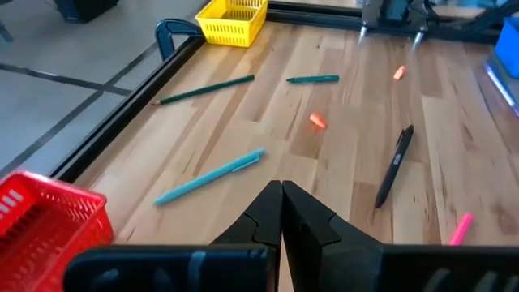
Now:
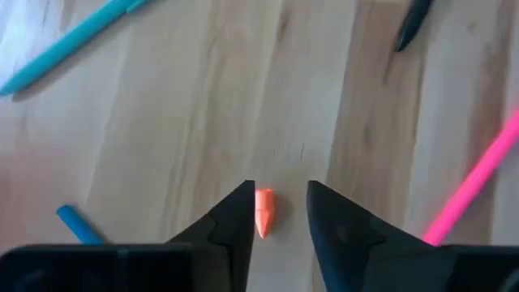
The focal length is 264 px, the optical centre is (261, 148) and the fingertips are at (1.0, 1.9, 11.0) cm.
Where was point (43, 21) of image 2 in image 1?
[183, 171]
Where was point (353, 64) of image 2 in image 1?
[353, 212]
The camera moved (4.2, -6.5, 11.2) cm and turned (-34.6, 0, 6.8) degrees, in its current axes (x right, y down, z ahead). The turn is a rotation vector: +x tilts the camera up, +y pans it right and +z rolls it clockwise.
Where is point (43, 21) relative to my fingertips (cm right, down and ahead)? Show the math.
Same point in image 1: (183, 171)
Lens distortion: small
Corrected for the turn = (183, 171) rotated by (34.6, 0, -6.8) degrees = (166, 10)
Shift in x = 166 - 43 = 123 px
Pixels from centre = 166 - 261 = -95 px
Depth = (focal length * move right - pixels from centre * move ahead) / shift = (264 * 4.2 - (-95) * 11.2) / 123 = (1108.8 - (-1064)) / 123 = 2172.8 / 123 = 17.7 cm
Right of the camera ≈ -14.8 cm
Down from the camera ≈ -8.6 cm
From the fingertips = (right, down, depth) - fingertips = (-14.8, -8.6, 17.7) - (1.0, 1.9, 11.0) = (-15.8, -10.5, 6.7) cm
Between the fingers? no
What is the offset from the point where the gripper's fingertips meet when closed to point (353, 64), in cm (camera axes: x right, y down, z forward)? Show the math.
Same point in image 1: (353, 212)
Lens distortion: small
Corrected for the turn = (353, 212) rotated by (34.6, 0, -6.8) degrees = (355, 35)
Shift in y = 35 - 64 = -29 px
Pixels from centre = 35 - 148 = -113 px
Depth = (focal length * move down - pixels from centre * move ahead) / shift = (264 * (-6.5) - (-113) * 11.2) / (-29) = (-1716 - (-1265.6)) / (-29) = -450.4 / (-29) = 15.5 cm
Right of the camera = (x - centre x) * depth / focal length = (353 - 261) * 15.5 / 264 = 5.4 cm
Down from the camera = (y - centre y) * depth / focal length = (64 - 148) * 15.5 / 264 = -4.9 cm
From the fingertips = (right, down, depth) - fingertips = (5.4, -4.9, 15.5) - (1.0, 1.9, 11.0) = (4.4, -6.8, 4.5) cm
Between the fingers? no
